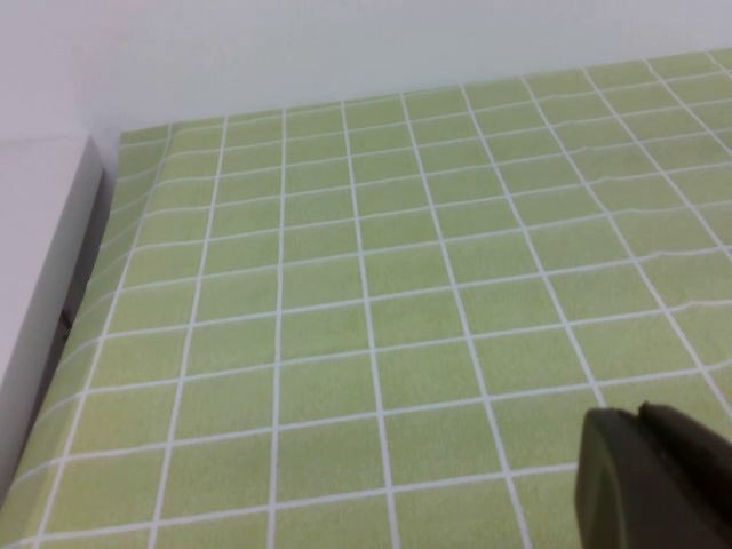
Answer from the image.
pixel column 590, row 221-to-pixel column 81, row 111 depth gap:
0.170 m
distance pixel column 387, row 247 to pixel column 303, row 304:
0.078 m
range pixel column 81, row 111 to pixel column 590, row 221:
0.467 m
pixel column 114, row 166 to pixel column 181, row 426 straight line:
0.394 m
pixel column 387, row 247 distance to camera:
0.483 m
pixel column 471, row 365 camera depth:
0.389 m
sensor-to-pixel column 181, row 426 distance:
0.377 m
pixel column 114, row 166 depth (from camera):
0.686 m
